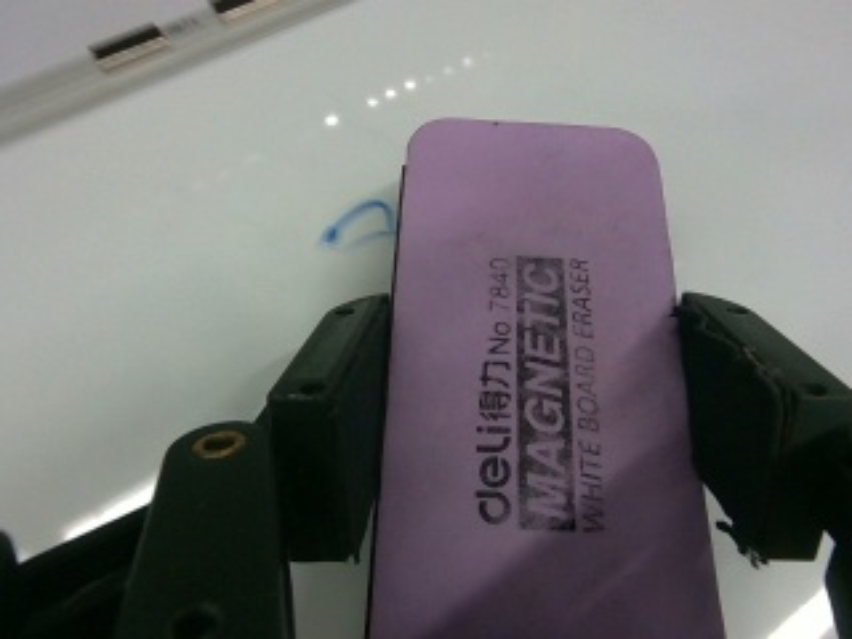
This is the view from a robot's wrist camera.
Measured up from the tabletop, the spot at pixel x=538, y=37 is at 0.000 m.
